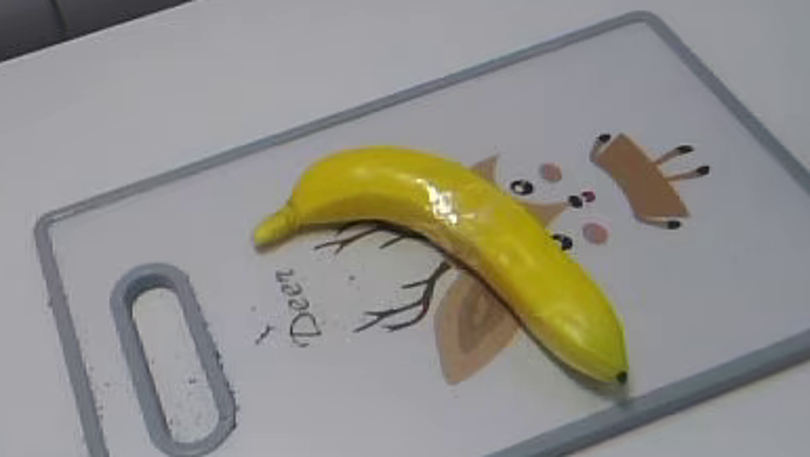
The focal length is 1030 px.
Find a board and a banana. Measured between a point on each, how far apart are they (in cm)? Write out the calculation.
Board: pixel (297, 396), depth ≈ 46.1 cm
Banana: pixel (409, 188), depth ≈ 48.3 cm
Offset in the image plane ≈ 10.9 cm
Depth offset = 48.3 - 46.1 = 2.2 cm
Straight-line distance = sqrt(offset in the image plane^2 + depth offset^2) = sqrt(10.9^2 + 2.2^2) = 11.1 cm
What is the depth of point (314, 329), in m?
0.481
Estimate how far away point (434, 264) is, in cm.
49.2
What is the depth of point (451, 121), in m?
0.548
